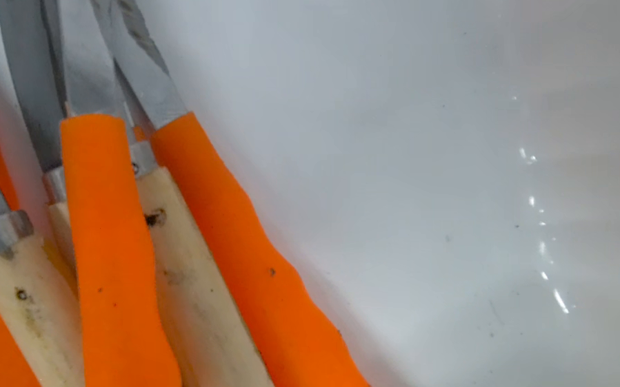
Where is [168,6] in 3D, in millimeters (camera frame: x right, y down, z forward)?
(-45, -54, 146)

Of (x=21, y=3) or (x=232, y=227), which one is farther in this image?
(x=232, y=227)

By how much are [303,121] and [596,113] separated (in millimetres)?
91

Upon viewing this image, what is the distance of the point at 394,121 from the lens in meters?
0.181

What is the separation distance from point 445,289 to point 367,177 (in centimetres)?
5.2

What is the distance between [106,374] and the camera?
88 mm

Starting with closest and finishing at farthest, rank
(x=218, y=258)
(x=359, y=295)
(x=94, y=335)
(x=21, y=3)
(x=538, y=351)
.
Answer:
(x=94, y=335) < (x=21, y=3) < (x=218, y=258) < (x=359, y=295) < (x=538, y=351)

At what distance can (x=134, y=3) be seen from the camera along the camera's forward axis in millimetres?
138

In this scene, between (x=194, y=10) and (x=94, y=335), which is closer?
(x=94, y=335)

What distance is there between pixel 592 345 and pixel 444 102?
98 millimetres

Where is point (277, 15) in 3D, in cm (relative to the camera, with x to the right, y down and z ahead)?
(-1.3, -5.3, 16.2)

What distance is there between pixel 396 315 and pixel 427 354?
2.1 centimetres

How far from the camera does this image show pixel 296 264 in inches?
6.64

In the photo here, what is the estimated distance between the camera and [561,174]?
0.642 ft

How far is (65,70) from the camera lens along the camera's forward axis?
109 mm

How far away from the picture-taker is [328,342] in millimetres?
155

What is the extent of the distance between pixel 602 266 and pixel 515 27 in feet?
0.272

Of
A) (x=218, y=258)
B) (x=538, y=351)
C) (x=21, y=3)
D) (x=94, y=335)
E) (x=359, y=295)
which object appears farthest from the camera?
(x=538, y=351)

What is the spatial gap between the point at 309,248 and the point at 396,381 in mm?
62

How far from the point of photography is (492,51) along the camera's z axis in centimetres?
19.3

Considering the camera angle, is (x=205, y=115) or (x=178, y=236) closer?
(x=178, y=236)

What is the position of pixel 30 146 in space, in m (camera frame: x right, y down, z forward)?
(-0.083, -0.014, 0.125)

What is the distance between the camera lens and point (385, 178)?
0.593 ft
